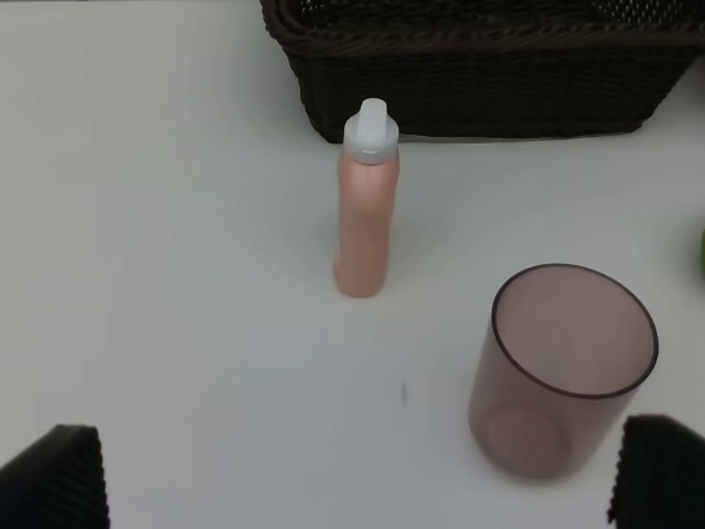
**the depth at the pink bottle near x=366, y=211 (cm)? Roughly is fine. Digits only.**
41

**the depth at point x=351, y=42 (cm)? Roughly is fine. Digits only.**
47

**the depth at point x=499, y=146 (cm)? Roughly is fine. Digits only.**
56

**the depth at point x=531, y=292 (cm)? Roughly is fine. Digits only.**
37

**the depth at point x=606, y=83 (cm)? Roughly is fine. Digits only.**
52

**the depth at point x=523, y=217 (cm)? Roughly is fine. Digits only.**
52

